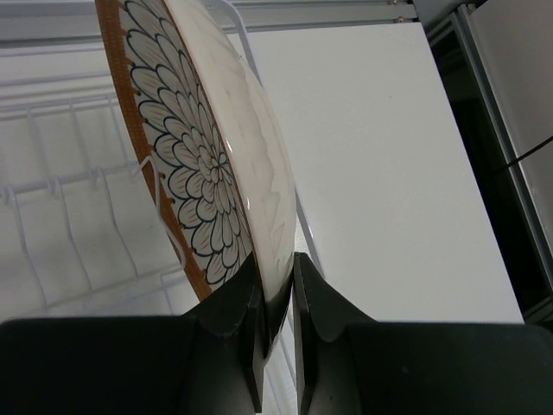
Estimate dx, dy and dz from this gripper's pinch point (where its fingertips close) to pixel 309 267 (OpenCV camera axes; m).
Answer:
(0.012, -0.002, -0.027)

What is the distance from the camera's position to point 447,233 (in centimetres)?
44.0

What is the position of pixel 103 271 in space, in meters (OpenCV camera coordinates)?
(-0.152, 0.050, 0.287)

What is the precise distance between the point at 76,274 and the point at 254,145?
254 mm

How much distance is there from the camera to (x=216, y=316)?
79 millimetres

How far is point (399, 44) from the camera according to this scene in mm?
466

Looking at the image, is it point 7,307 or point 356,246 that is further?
point 356,246

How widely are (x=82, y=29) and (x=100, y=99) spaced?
0.07 metres

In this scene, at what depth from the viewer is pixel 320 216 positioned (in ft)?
1.23

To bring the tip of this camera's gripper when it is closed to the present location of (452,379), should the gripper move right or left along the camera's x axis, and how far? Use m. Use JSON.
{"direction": "right", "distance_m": 0.018}

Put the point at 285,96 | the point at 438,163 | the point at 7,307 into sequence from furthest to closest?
the point at 438,163 > the point at 285,96 > the point at 7,307

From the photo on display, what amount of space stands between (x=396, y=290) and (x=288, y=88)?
26.3 centimetres

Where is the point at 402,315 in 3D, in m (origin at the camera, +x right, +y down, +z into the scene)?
(0.138, 0.120, 0.391)

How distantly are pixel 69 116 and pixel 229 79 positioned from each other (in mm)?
272

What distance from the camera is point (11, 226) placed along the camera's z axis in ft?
0.88

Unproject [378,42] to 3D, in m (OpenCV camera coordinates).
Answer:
(0.128, -0.225, 0.450)

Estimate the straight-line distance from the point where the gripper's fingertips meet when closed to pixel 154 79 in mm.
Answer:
103

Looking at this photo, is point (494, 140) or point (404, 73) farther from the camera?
point (494, 140)

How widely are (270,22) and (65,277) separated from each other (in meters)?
0.34

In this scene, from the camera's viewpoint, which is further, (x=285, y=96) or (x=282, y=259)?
(x=285, y=96)

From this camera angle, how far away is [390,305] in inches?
15.20

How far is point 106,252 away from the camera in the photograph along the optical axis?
0.951 ft

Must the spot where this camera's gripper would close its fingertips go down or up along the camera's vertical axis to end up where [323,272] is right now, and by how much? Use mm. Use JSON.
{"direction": "down", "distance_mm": 44}

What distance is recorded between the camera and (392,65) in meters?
0.46

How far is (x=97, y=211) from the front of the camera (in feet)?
0.96

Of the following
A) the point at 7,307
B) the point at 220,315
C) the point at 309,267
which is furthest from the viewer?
the point at 7,307

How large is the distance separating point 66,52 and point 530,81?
0.69m
